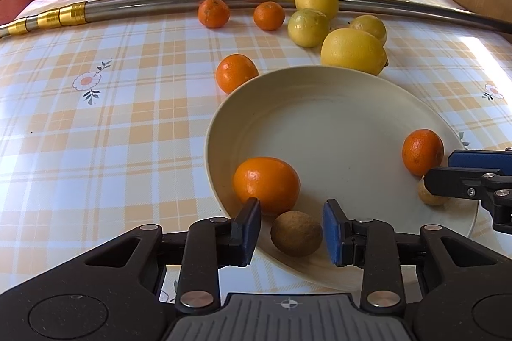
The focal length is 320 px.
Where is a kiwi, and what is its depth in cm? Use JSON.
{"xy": [296, 232], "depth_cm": 14.9}
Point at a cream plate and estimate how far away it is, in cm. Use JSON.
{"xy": [338, 115], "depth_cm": 26.5}
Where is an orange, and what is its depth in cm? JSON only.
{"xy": [266, 184], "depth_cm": 17.0}
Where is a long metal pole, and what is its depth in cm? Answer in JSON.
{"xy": [176, 1], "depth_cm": 36.6}
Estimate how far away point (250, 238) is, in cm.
10.8
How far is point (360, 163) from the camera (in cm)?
23.2
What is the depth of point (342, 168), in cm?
22.6
